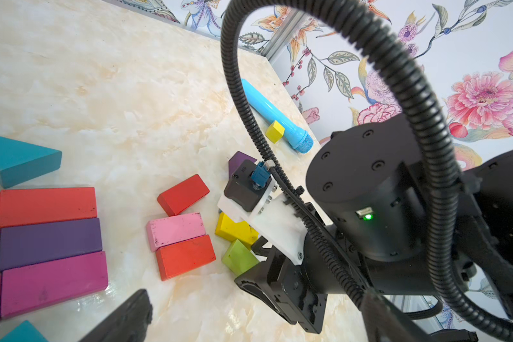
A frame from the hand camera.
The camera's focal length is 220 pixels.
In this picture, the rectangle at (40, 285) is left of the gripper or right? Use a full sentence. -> Relative to my fingers, the rectangle at (40, 285) is on my left.
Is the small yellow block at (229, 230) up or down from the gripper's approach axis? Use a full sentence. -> In the tool frame, the vertical direction toward the small yellow block at (229, 230) is down.
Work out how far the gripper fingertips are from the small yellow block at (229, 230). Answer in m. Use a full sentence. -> The distance from the fingertips to the small yellow block at (229, 230) is 0.196 meters.
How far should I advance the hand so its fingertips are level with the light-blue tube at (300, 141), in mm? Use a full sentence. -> For the fingertips to be even with the light-blue tube at (300, 141), the arm must advance 421 millimeters.
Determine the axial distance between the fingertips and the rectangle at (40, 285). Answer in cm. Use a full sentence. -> Moving straight along its axis, the tool tip reaches the level of the rectangle at (40, 285) after 4.7 centimeters.
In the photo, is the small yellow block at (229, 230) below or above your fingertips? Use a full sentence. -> The small yellow block at (229, 230) appears above the fingertips in the photo.
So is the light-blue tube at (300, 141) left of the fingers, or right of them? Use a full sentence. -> Aligning the TCP with the light-blue tube at (300, 141) requires a shift to the right.
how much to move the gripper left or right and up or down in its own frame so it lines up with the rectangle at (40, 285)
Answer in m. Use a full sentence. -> In the gripper frame, pointing the fingers straight at the rectangle at (40, 285) calls for a shift of 0.160 meters left and 0.049 meters down.
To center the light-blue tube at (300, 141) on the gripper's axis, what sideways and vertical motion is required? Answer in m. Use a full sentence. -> The in-plane displacement from the gripper axis to the light-blue tube at (300, 141) amounts to 0.099 meters right and 0.066 meters down.
